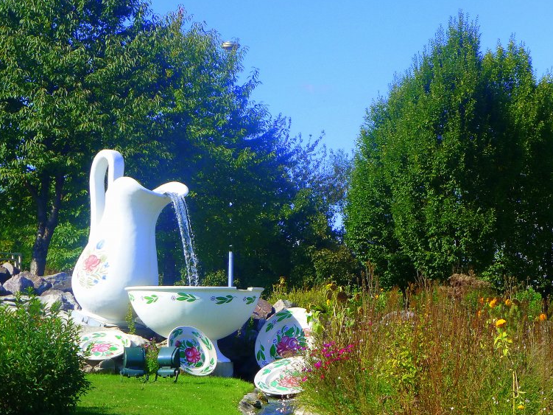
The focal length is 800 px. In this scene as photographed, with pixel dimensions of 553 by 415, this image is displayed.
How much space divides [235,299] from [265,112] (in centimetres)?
1578

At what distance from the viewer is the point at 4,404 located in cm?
671

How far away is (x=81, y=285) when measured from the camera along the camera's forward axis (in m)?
12.9

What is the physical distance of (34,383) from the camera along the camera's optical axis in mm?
6581

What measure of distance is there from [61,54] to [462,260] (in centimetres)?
1198

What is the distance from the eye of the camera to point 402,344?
7.61 meters

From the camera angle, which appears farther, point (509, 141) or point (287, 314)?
point (509, 141)

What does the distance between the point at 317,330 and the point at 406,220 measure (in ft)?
44.1

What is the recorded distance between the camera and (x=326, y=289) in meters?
10.3

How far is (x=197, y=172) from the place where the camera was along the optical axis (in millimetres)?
23454

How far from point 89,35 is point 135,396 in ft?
52.6

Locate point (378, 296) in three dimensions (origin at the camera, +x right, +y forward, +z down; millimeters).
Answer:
(1196, 9402, 1048)

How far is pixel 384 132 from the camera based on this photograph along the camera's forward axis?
2454 cm

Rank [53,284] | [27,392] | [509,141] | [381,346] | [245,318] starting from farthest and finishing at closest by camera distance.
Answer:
1. [509,141]
2. [53,284]
3. [245,318]
4. [381,346]
5. [27,392]

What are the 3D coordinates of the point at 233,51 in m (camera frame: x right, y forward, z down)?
(-1.36, 25.04, -4.88)

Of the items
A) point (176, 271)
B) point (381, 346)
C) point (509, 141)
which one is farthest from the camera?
point (176, 271)

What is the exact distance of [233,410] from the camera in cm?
873

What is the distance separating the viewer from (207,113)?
80.1ft

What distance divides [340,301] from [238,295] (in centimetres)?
276

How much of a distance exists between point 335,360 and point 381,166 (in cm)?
1639

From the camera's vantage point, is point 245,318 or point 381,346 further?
point 245,318

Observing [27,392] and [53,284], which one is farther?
[53,284]

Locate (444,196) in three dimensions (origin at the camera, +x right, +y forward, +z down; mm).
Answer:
(4553, 21691, -299)
